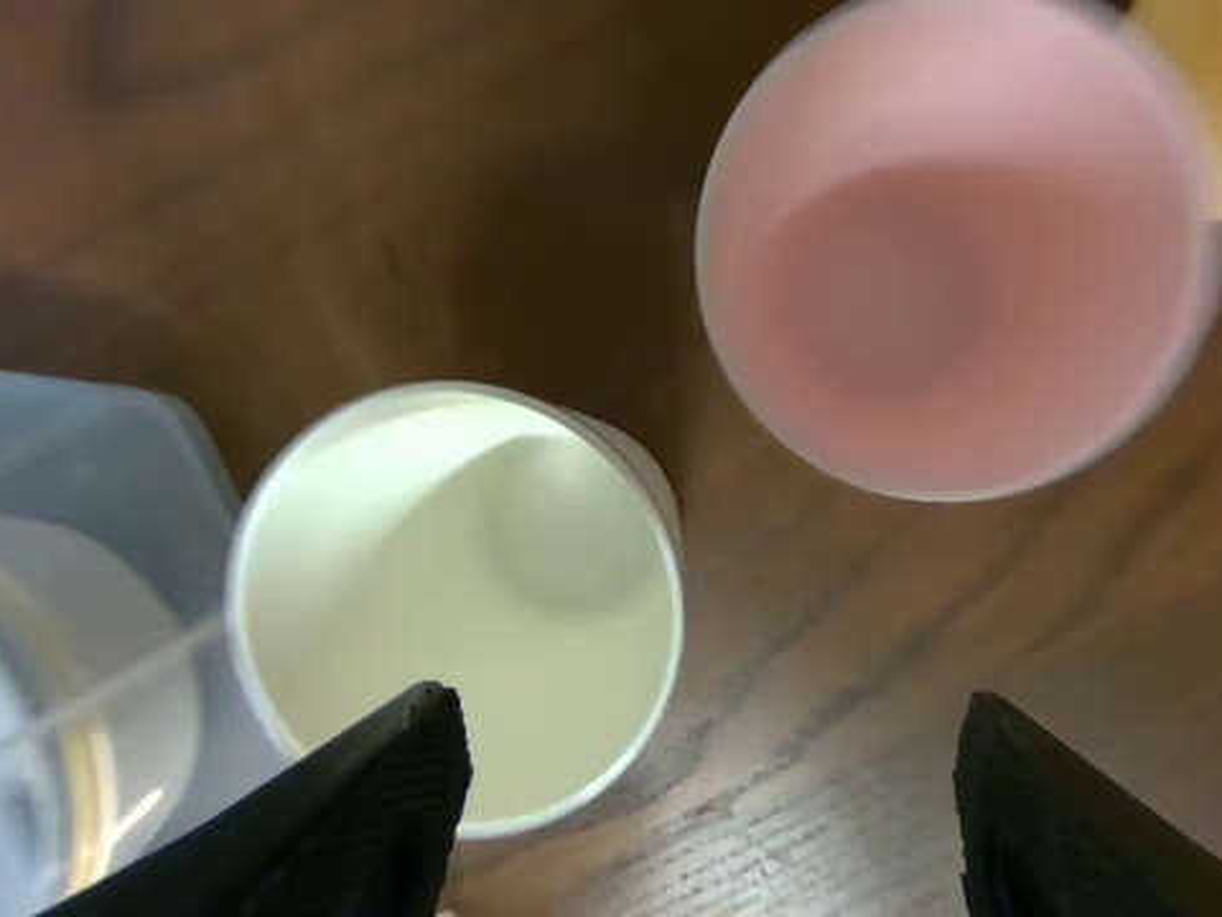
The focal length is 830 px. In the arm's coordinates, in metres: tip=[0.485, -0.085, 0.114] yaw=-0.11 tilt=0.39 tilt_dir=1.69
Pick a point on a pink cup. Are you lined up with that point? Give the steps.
Pink cup: at (958, 240)
Where the gripper would land: (745, 567)
Gap right in the image ≈ 0.051 m
Gap up in the image ≈ 0.083 m
Image right, in the arm's axes = (cos(yaw), sin(yaw)) = (cos(-0.11), sin(-0.11)) = (0.994, -0.110)
Image up, in the arm's axes = (-sin(yaw), cos(yaw)) = (0.110, 0.994)
Move = gap right × image right + gap up × image up = 0.051 × (0.994, -0.110) + 0.083 × (0.110, 0.994) = (0.060, 0.077) m
New position = tip + move = (0.485, -0.085) + (0.060, 0.077) = (0.545, -0.008) m
Distance to move = √(0.060² + 0.077²) = 0.098 m
Lined up (within 0.02 m)? 0.098 ≥ 0.02, so no
